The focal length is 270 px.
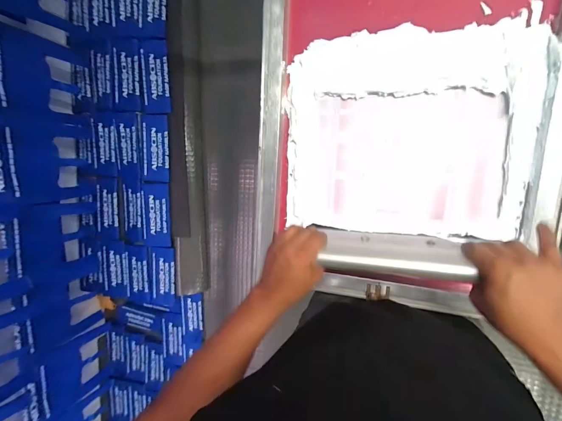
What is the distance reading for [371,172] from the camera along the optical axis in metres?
0.49

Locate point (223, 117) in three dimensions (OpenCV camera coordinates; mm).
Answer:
(-320, -513, 1500)

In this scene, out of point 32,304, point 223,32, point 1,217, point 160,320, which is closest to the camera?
point 1,217

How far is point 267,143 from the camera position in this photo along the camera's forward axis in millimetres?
508

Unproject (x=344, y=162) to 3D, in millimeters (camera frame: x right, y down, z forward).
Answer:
(117, -89, 499)

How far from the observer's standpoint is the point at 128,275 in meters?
1.52

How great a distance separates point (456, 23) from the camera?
1.377 feet

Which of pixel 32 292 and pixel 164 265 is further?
pixel 164 265

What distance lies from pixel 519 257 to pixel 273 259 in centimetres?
29.2

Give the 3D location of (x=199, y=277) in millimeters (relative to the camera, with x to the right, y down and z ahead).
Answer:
(-467, 382, 1552)

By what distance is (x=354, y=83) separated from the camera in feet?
1.55

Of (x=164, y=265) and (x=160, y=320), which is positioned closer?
(x=164, y=265)

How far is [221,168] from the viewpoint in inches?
60.56

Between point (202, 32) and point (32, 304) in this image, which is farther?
point (202, 32)

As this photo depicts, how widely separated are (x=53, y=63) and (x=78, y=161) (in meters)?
0.48

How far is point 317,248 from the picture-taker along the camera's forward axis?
39.9 centimetres

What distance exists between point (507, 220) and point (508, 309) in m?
0.20

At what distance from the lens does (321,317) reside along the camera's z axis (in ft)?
1.46

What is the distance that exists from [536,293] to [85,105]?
5.859ft

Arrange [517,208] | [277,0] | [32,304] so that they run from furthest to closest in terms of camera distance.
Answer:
[32,304] → [277,0] → [517,208]

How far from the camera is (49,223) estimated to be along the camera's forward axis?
4.045ft

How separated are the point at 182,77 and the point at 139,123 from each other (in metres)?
0.32

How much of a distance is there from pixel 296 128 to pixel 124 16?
51.95 inches
